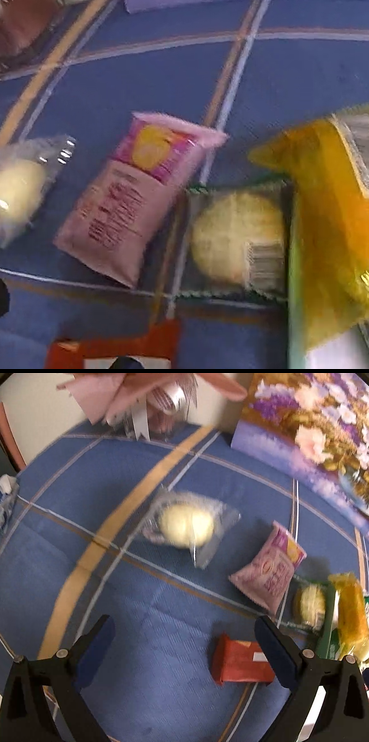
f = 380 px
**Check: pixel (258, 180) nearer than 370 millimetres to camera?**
yes

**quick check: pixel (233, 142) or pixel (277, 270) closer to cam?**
pixel (277, 270)

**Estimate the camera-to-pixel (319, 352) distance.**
around 157 millimetres

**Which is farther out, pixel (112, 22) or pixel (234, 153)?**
pixel (112, 22)

